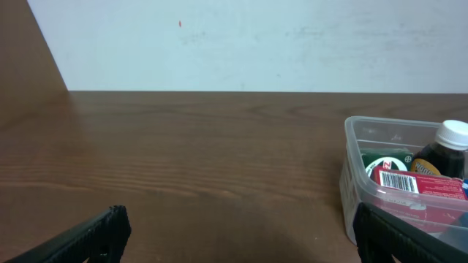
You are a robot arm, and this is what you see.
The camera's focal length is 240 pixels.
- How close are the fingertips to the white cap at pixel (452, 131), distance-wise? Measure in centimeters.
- 27.0 centimeters.
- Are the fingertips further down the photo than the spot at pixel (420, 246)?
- No.
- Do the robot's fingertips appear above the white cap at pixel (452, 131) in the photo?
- No.
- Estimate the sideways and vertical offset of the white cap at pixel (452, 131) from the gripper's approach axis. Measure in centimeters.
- Right 22.4 centimeters, then down 3.4 centimeters.
